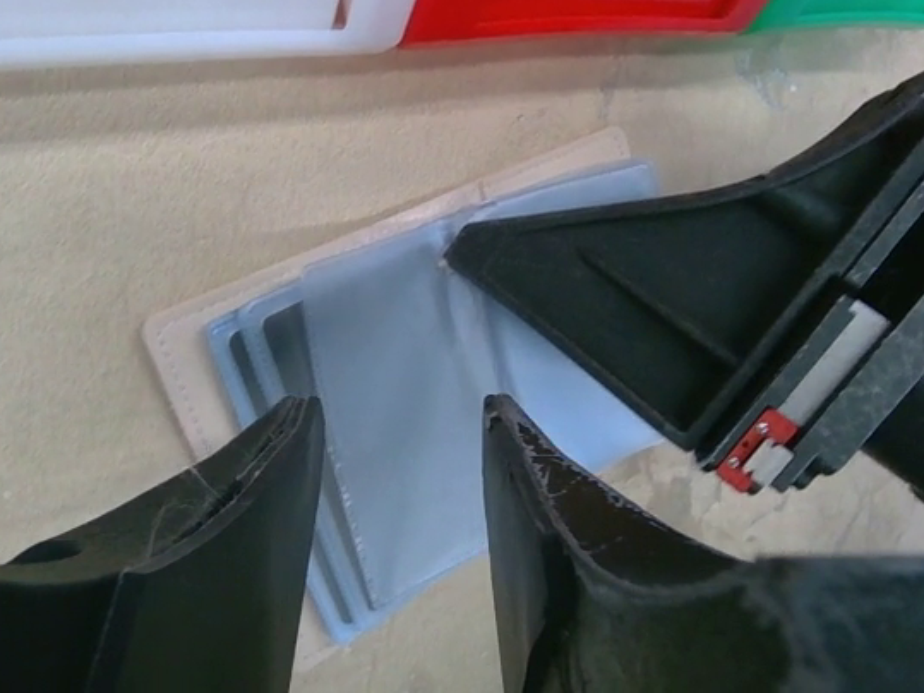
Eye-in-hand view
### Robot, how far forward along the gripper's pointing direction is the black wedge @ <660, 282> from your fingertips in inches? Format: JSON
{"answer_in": 1.7}

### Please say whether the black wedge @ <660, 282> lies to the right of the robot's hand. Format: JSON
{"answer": true}

